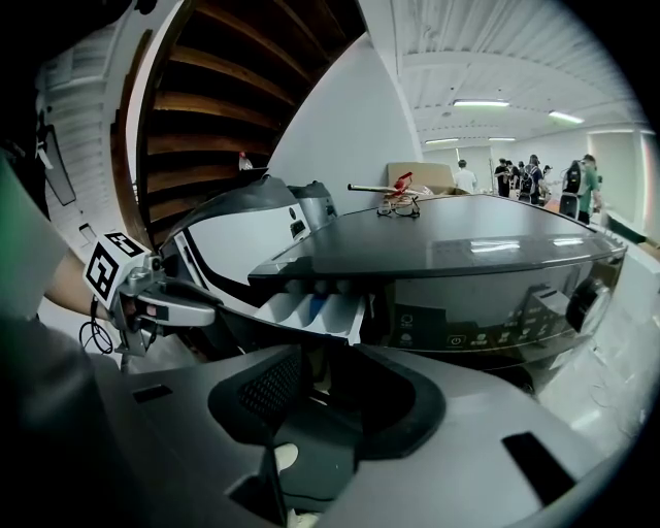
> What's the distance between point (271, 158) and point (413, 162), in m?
About 1.417 m
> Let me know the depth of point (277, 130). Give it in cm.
About 120.5 cm
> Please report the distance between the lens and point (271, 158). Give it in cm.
About 144.2 cm
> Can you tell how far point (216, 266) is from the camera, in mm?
About 459 mm
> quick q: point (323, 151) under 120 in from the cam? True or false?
True
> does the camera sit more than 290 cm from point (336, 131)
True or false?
False
